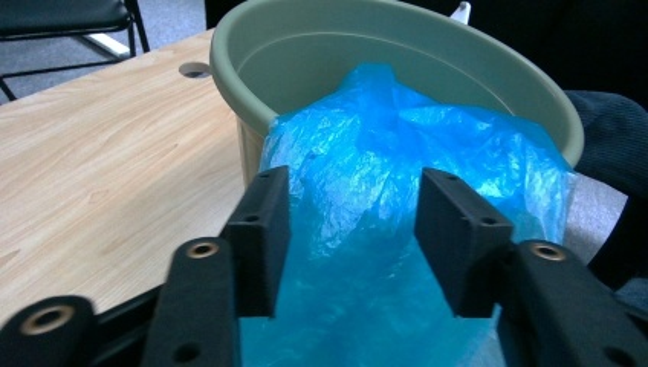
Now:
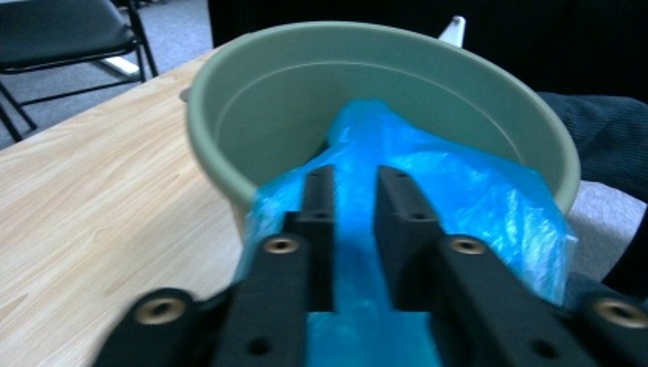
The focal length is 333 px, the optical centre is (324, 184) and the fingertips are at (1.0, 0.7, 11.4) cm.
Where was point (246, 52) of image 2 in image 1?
[260, 13]
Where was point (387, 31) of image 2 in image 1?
[398, 5]
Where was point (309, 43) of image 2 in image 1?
[320, 12]
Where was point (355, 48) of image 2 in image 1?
[364, 20]
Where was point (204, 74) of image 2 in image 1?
[224, 27]
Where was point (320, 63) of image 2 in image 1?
[328, 33]
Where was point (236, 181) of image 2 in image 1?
[259, 107]
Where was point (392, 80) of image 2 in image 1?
[398, 55]
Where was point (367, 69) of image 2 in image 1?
[374, 43]
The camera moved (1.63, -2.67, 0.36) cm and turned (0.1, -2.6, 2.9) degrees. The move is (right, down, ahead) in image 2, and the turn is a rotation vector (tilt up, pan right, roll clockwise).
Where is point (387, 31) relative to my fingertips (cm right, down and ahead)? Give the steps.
Same point in image 1: (398, 5)
Lens distortion: small
Without the rotation = (398, 5) rotated by (-0.1, 2.6, -2.9) degrees = (405, 0)
Parallax in y = 0 - 31 = -31 px
Pixels from centre = 0 - 184 = -184 px
Depth = (focal length * move down - pixels from centre * move ahead) / parallax = (333 * (-2.67) - (-184) * 0.36) / (-31) = (-889.11 - (-66.24)) / (-31) = -822.87 / (-31) = 26.5 cm
Right of the camera = (x - centre x) * depth / focal length = (387 - 324) * 26.5 / 333 = 5.0 cm
Down from the camera = (y - centre y) * depth / focal length = (31 - 184) * 26.5 / 333 = -12.2 cm
From the fingertips = (right, down, depth) - fingertips = (5.0, -12.2, 26.5) - (1.0, 0.7, 11.4) = (4.0, -12.9, 15.1) cm
Between the fingers? no
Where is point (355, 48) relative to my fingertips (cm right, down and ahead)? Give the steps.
Same point in image 1: (364, 20)
Lens distortion: small
Without the rotation = (364, 20) rotated by (-0.1, 2.6, -2.9) degrees = (371, 18)
Parallax in y = 18 - 48 = -30 px
Pixels from centre = 18 - 184 = -166 px
Depth = (focal length * move down - pixels from centre * move ahead) / parallax = (333 * (-2.67) - (-166) * 0.36) / (-30) = (-889.11 - (-59.76)) / (-30) = -829.35 / (-30) = 27.6 cm
Right of the camera = (x - centre x) * depth / focal length = (355 - 324) * 27.6 / 333 = 2.6 cm
Down from the camera = (y - centre y) * depth / focal length = (48 - 184) * 27.6 / 333 = -11.3 cm
From the fingertips = (right, down, depth) - fingertips = (2.6, -11.3, 27.6) - (1.0, 0.7, 11.4) = (1.6, -12.0, 16.2) cm
Between the fingers? no
